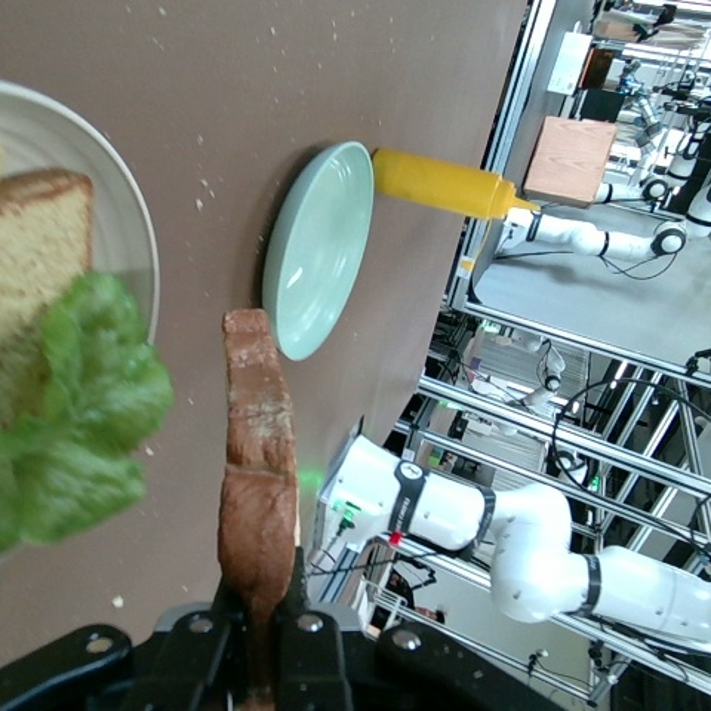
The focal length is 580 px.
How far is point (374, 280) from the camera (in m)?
0.799
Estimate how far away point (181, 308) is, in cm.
37.3
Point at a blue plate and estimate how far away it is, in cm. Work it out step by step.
Location: (322, 225)
Endpoints: (289, 358), (342, 144)
Apparent size = √((342 − 289)² + (358 − 144)²) = 220 px
Actual size ≈ 18.8 cm
Depth = focal length × actual size / apparent size = 580 × 18.8 / 220 = 49.6 cm
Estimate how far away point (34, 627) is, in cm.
34.3
